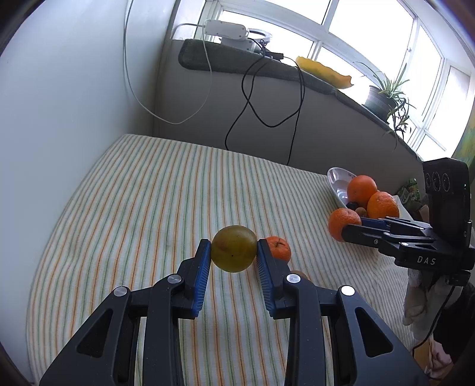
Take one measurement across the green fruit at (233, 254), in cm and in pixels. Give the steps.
Actual span ~ 3.2 cm
Edge pixels: (233, 272), (234, 225)
Apparent span = sqrt((234 - 233)**2 + (272 - 225)**2) = 47 px
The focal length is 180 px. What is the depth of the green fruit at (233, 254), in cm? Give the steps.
Depth = focal length * actual span / apparent span = 180 * 3.2 / 47 = 12.3 cm
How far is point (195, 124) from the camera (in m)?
0.470
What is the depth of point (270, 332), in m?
0.129
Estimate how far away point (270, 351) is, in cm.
11.4
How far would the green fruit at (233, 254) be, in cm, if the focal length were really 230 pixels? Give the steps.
Depth = focal length * actual span / apparent span = 230 * 3.2 / 47 = 15.7 cm
